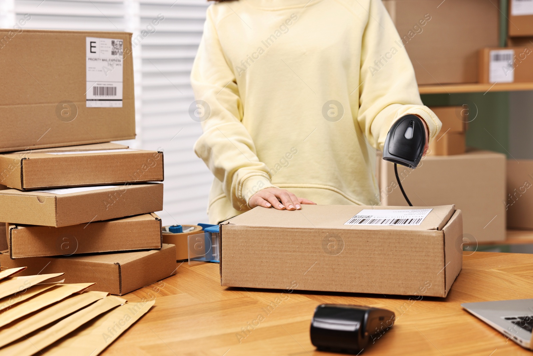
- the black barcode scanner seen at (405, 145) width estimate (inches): 2.4
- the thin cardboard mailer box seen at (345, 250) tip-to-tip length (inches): 13.9
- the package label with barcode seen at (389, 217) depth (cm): 118.9
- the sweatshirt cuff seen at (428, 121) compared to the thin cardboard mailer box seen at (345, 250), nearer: thin cardboard mailer box
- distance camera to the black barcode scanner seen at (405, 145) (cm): 123.9
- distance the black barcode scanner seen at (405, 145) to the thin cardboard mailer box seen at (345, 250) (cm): 21.2
